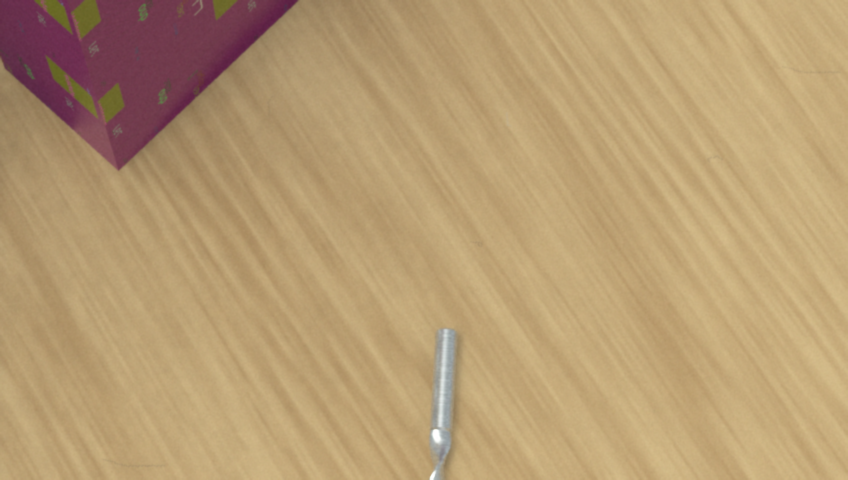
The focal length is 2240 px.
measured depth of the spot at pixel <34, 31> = 0.722 meters
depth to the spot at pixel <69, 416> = 0.755 meters
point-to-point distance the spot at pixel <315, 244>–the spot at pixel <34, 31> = 0.125 meters
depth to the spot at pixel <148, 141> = 0.789 meters
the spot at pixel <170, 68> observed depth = 0.759 meters
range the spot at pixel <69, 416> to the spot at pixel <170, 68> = 0.123 meters
